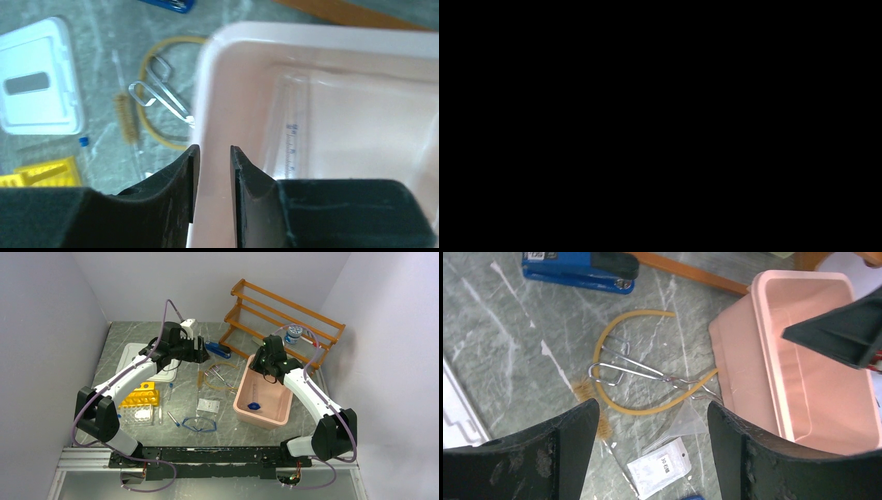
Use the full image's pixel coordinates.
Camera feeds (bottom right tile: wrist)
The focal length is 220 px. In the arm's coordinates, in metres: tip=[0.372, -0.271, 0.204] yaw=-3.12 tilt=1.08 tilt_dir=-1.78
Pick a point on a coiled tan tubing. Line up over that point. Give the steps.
Coiled tan tubing: at (638, 412)
Spot straight below the gripper: (604, 406)
Offset right in the picture ≈ 0.049 m
Offset up in the picture ≈ -0.008 m
Picture right, in the arm's axes = (cos(yaw), sin(yaw)) = (cos(-3.12), sin(-3.12)) = (-1.000, -0.022)
Picture up, in the arm's axes = (-sin(yaw), cos(yaw)) = (0.022, -1.000)
Move = offset right × picture right + offset up × picture up = 0.049 × (-1.000, -0.022) + (-0.008) × (0.022, -1.000) = (-0.049, 0.007) m
New position = tip + move = (0.372, -0.271) + (-0.049, 0.007) = (0.323, -0.264) m
Length of the move = √((-0.049)² + 0.007²) = 0.049 m
Lined up already (within 0.02 m)? 0.049 ≥ 0.02, so no
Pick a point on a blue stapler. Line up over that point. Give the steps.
Blue stapler: at (580, 270)
Spot straight below the gripper: (604, 406)
Offset right in the picture ≈ -0.047 m
Offset up in the picture ≈ 0.175 m
Picture right, in the arm's axes = (cos(yaw), sin(yaw)) = (cos(-3.12), sin(-3.12)) = (-1.000, -0.022)
Picture up, in the arm's axes = (-sin(yaw), cos(yaw)) = (0.022, -1.000)
Move = offset right × picture right + offset up × picture up = -0.047 × (-1.000, -0.022) + 0.175 × (0.022, -1.000) = (0.051, -0.174) m
New position = tip + move = (0.372, -0.271) + (0.051, -0.174) = (0.423, -0.445) m
Length of the move = √(0.051² + (-0.174)²) = 0.181 m
Lined up already (within 0.02 m)? 0.181 ≥ 0.02, so no
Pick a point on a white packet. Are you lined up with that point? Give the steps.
White packet: at (659, 468)
Spot straight below the gripper: (604, 406)
Offset right in the picture ≈ 0.088 m
Offset up in the picture ≈ -0.094 m
Picture right, in the arm's axes = (cos(yaw), sin(yaw)) = (cos(-3.12), sin(-3.12)) = (-1.000, -0.022)
Picture up, in the arm's axes = (-sin(yaw), cos(yaw)) = (0.022, -1.000)
Move = offset right × picture right + offset up × picture up = 0.088 × (-1.000, -0.022) + (-0.094) × (0.022, -1.000) = (-0.090, 0.092) m
New position = tip + move = (0.372, -0.271) + (-0.090, 0.092) = (0.282, -0.179) m
Length of the move = √((-0.090)² + 0.092²) = 0.129 m
Lined up (within 0.02 m)? 0.129 ≥ 0.02, so no
